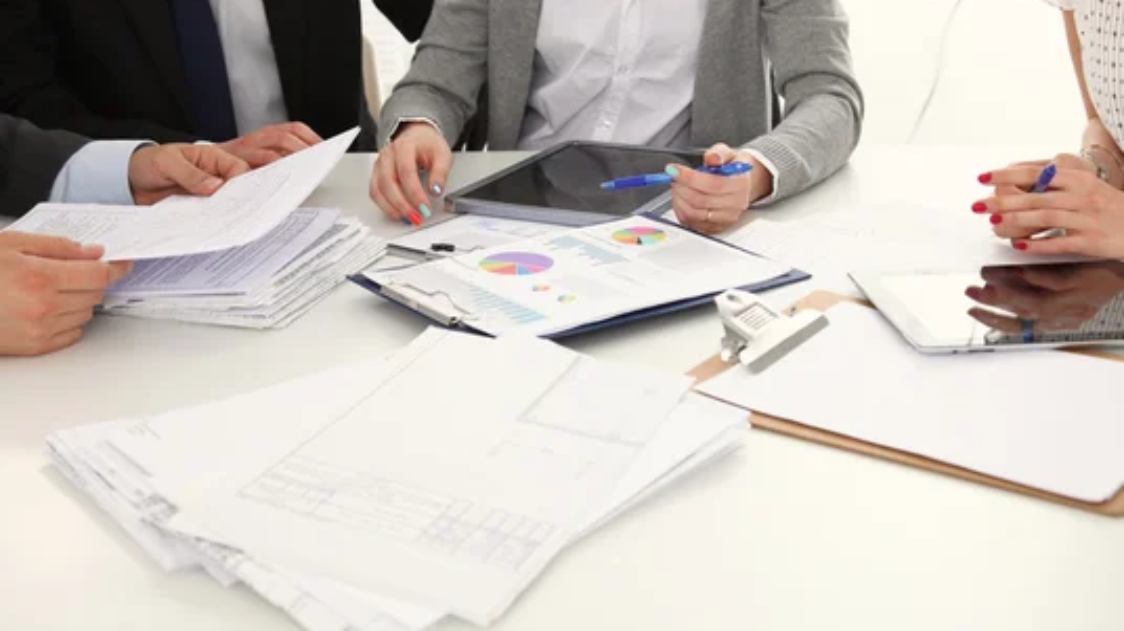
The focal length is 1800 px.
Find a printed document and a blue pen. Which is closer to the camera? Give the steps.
Printed document: at (447, 474), depth: about 107.2 cm
Blue pen: at (669, 179), depth: about 153.2 cm
Depths: 107.2 < 153.2
Closer: printed document
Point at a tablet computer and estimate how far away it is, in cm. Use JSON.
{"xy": [573, 185], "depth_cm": 161.8}
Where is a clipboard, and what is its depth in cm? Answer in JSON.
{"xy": [584, 328], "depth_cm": 128.0}
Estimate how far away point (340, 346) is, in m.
1.300
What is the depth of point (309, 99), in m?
2.051
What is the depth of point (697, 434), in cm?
111.5
